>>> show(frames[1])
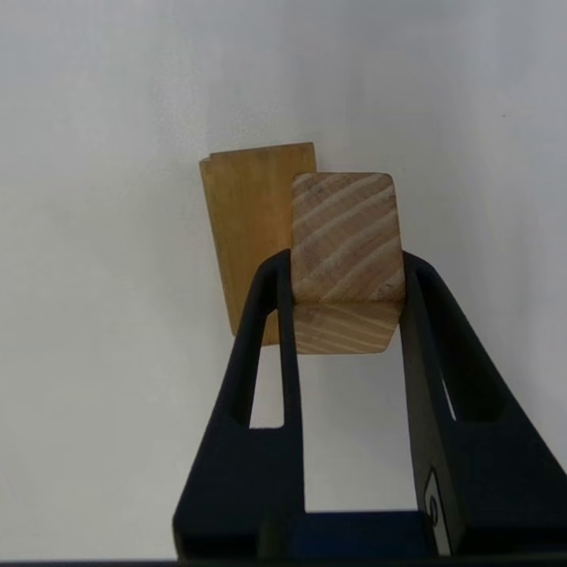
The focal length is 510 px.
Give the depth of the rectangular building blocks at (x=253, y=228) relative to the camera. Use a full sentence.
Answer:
The z-distance from the camera to the rectangular building blocks at (x=253, y=228) is 15.7 cm.
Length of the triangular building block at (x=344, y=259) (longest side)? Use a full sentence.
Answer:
At its longest, the triangular building block at (x=344, y=259) measures roughly 4.6 cm.
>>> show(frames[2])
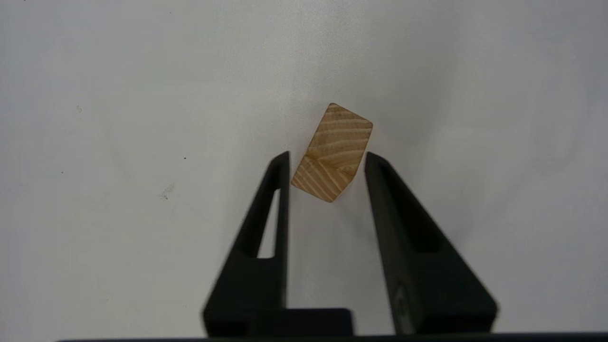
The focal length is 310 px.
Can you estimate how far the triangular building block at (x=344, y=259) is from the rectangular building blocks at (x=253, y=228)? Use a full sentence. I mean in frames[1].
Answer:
The estimated distance from the triangular building block at (x=344, y=259) to the rectangular building blocks at (x=253, y=228) is 5.3 cm.
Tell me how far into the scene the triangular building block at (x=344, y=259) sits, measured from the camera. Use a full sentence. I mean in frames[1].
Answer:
From where the picture was taken, the triangular building block at (x=344, y=259) is about 11.3 cm away.
